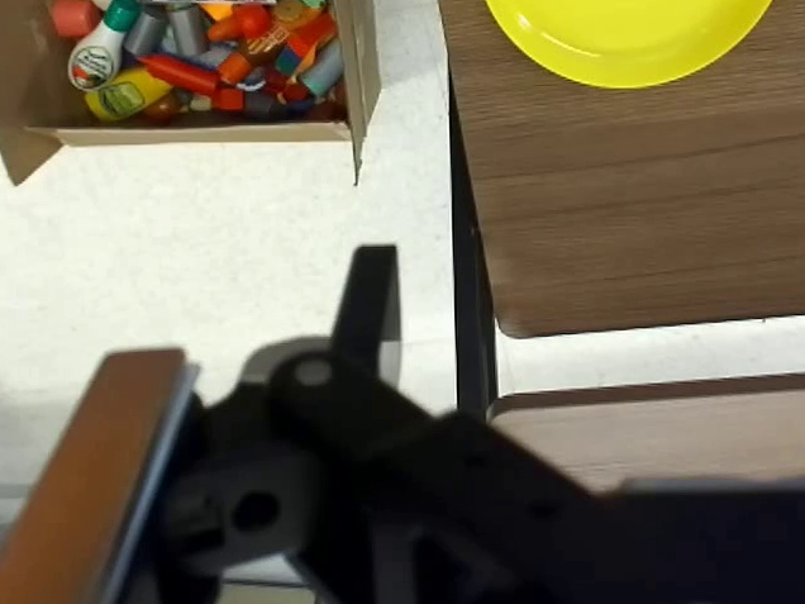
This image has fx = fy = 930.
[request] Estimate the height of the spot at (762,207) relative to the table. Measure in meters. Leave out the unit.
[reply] 0.000
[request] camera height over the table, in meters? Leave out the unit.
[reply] 0.569
